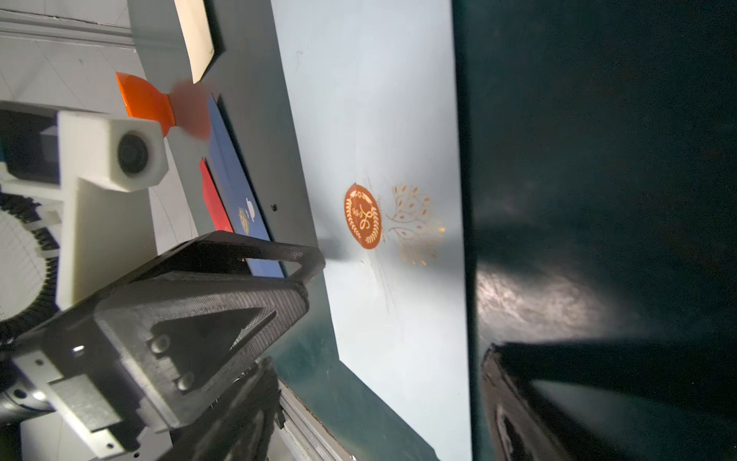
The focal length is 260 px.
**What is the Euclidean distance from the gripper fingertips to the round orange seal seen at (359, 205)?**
69 millimetres.

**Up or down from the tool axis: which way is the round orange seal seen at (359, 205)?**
Up.

